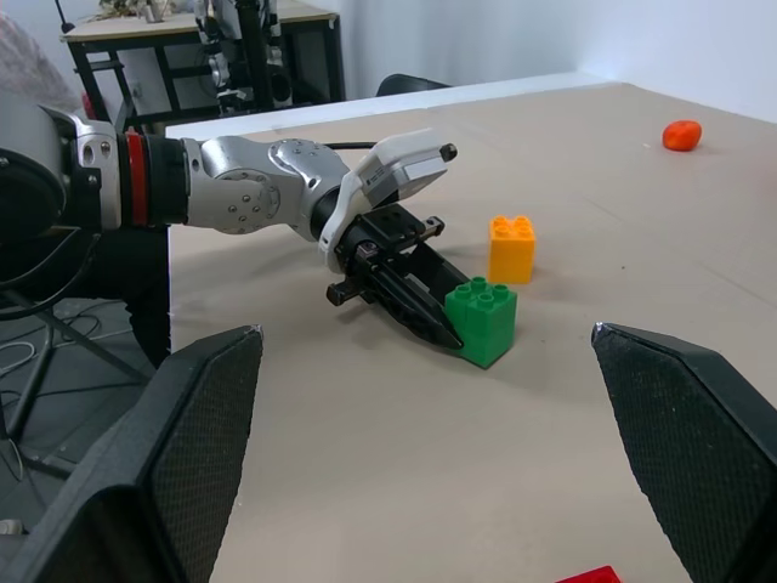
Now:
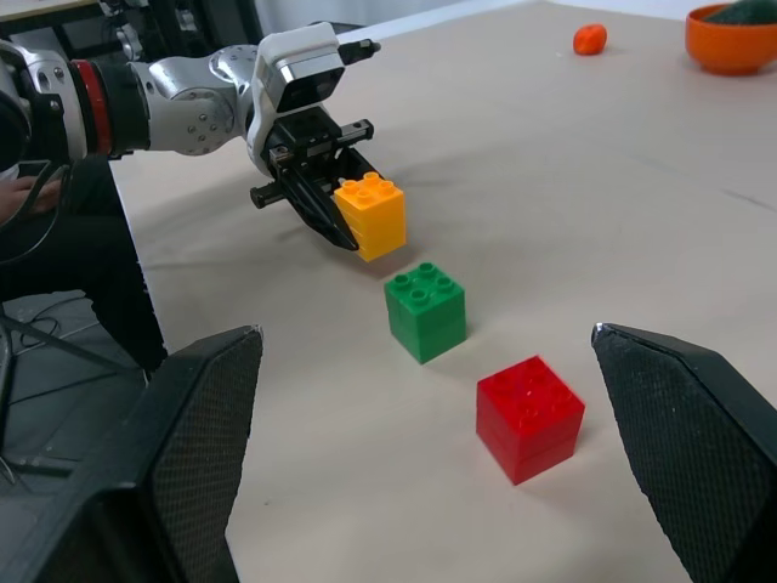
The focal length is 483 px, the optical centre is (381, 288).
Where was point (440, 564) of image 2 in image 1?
out of view
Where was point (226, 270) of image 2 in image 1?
hidden
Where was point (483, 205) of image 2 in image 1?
[548, 314]
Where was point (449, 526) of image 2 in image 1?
out of view
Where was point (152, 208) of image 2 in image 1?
[195, 253]
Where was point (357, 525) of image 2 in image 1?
out of view
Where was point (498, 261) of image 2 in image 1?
[559, 391]
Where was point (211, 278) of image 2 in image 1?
hidden
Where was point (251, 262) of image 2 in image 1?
[283, 338]
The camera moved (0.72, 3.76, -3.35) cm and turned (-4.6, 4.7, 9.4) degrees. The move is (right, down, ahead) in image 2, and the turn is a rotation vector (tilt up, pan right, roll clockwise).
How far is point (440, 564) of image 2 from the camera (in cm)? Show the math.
Match in image 1: out of view, so can't triangulate
Depth ≈ 17.3 cm
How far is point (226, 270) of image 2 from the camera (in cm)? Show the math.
Match in image 1: hidden, so can't triangulate
Depth ≈ 33.7 cm
